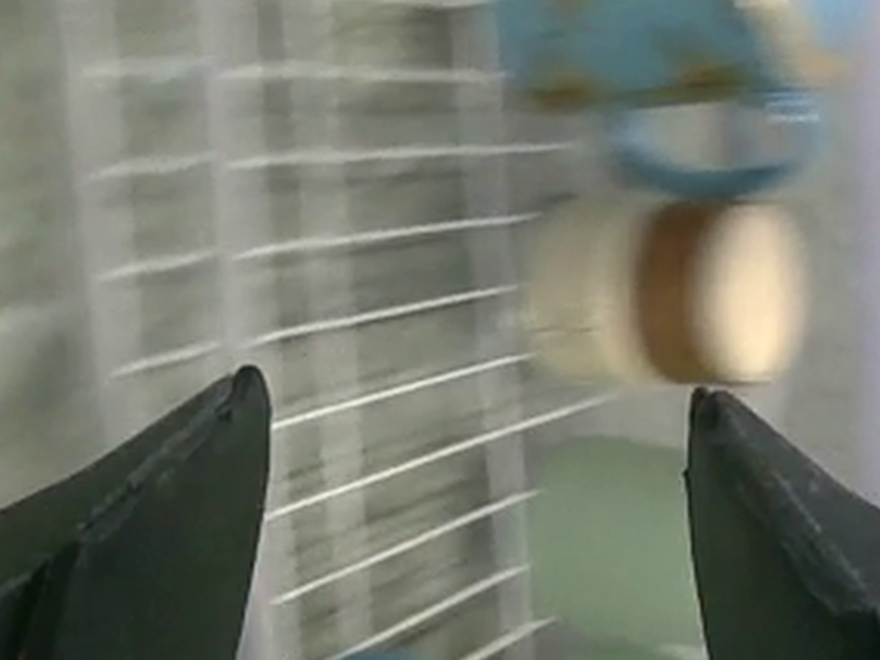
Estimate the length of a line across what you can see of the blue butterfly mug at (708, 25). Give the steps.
Physical size: about 12.7 cm
Opposite edges: (504, 60), (862, 0)
Apparent size = sqrt((862 - 504)^2 + (60 - 0)^2) = 363 px
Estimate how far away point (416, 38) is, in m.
0.473
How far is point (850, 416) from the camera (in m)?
0.861
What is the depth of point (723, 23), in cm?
38.4
